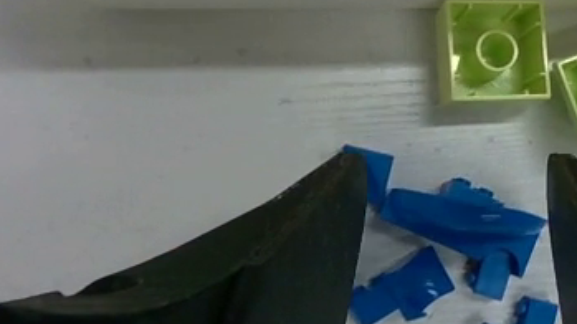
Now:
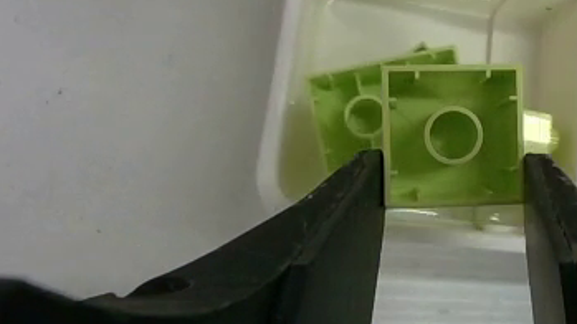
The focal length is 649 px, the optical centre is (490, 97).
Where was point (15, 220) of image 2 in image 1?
out of view
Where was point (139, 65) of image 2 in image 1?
out of view
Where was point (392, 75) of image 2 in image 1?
moved
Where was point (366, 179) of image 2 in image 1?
on the gripper
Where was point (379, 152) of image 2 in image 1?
on the gripper
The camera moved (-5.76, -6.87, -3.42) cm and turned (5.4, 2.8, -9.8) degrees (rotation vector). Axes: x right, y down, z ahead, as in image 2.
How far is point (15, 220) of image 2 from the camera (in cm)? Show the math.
In image 1: out of view, so can't triangulate
Depth: about 19.8 cm
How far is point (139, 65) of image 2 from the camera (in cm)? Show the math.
In image 1: out of view, so can't triangulate
Depth: about 21.7 cm
